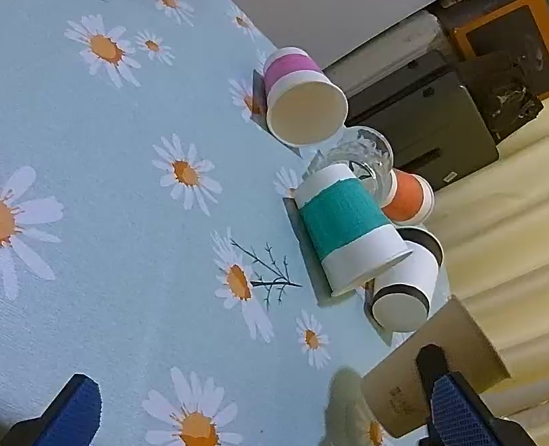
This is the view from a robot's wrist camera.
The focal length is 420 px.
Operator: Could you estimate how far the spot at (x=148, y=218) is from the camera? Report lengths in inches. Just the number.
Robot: 8.5
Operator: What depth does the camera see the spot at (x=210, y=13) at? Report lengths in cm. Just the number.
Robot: 40.7
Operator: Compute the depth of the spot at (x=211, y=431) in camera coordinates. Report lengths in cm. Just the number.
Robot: 18.2
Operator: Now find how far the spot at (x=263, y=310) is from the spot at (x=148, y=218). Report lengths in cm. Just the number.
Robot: 9.4
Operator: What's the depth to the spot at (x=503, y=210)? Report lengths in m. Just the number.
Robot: 1.230
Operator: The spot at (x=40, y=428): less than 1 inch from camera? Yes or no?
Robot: No.
